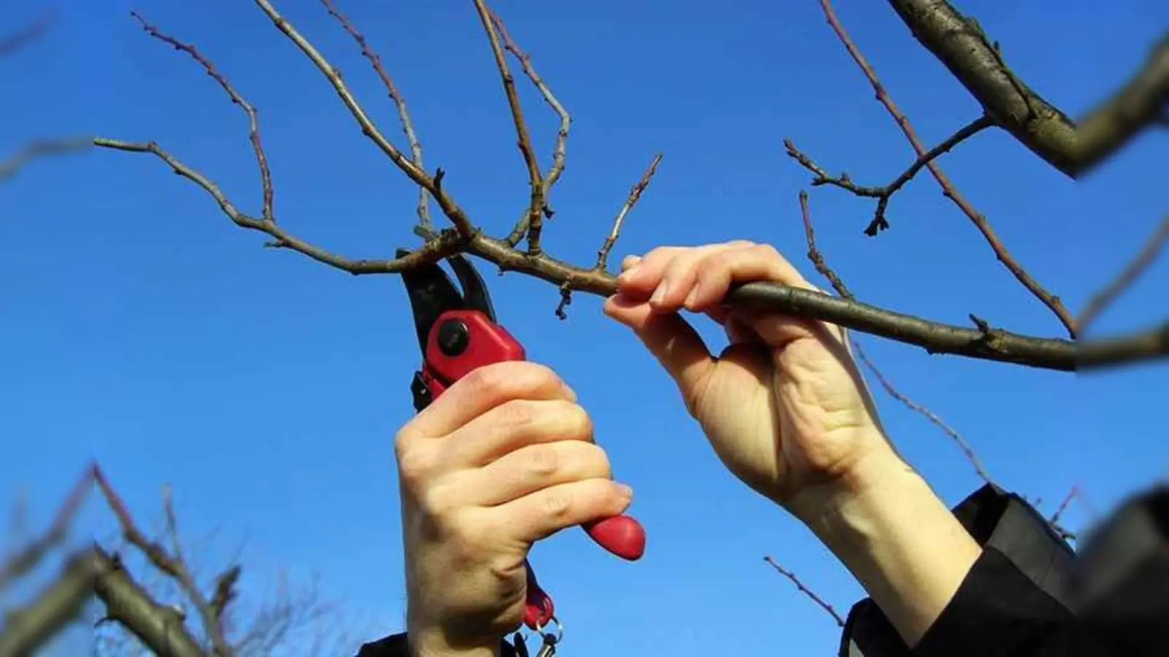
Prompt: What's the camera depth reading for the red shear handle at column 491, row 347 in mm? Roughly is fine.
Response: 840 mm

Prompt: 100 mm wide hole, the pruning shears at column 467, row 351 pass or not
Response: Yes

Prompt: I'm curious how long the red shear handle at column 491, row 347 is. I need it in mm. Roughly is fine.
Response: 155 mm

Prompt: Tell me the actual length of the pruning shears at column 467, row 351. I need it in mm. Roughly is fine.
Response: 199 mm

